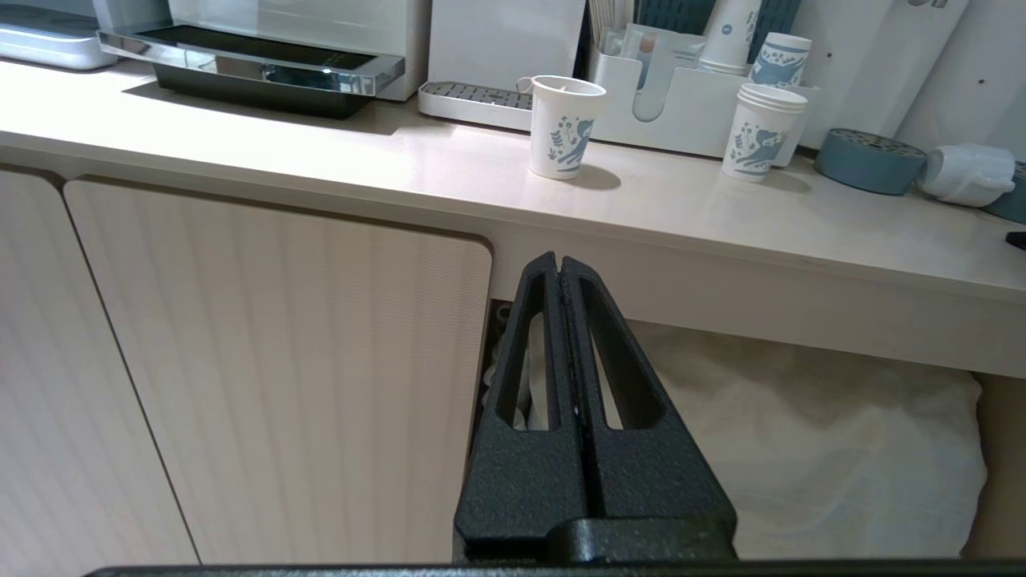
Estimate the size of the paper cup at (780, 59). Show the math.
Real size ≈ 6.0 cm
Opposite edges: (772, 85), (788, 35)
Size in pixels = √((788 − 772)² + (85 − 35)²) = 52 px
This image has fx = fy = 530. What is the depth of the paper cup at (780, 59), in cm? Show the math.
Distance from the camera = focal length × real size / size in pixels = 530 × 6.0 / 52 = 61.2 cm
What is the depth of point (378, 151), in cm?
53.8
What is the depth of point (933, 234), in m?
0.572
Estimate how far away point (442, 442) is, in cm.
63.7
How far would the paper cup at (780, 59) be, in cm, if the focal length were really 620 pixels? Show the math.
Distance from the camera = focal length × real size / size in pixels = 620 × 6.0 / 52 = 71.5 cm
